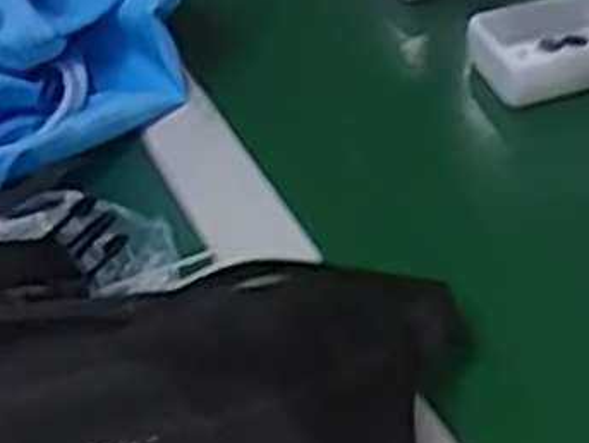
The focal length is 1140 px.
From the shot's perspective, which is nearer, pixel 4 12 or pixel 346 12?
pixel 4 12

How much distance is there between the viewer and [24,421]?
363 millimetres

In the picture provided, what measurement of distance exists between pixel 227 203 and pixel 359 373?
0.276 metres

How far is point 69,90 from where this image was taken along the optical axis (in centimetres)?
59.4

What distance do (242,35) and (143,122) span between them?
3.88 inches

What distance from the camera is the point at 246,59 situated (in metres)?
0.673

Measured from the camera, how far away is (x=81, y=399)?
367mm

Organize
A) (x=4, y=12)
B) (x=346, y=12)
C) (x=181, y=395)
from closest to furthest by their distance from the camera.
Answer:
(x=181, y=395)
(x=4, y=12)
(x=346, y=12)

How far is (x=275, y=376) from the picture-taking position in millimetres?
375

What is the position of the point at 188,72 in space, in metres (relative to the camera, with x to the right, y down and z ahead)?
(-0.056, -0.079, 0.625)

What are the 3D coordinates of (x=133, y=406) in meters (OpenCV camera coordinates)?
(-0.051, 0.059, 0.367)

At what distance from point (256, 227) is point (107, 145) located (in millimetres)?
119

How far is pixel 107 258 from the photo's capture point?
492mm

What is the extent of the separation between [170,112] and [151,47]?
0.144ft

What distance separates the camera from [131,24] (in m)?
0.632

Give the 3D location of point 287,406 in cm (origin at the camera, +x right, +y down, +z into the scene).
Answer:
(-0.2, 6.1, 37.4)

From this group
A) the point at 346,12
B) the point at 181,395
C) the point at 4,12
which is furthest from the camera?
the point at 346,12

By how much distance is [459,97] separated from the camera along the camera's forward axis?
0.732 meters

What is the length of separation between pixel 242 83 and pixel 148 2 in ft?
0.258

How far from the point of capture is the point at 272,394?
0.374 m

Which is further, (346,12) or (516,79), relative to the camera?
(346,12)

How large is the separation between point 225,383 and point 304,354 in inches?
1.13

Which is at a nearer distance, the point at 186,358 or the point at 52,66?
the point at 186,358
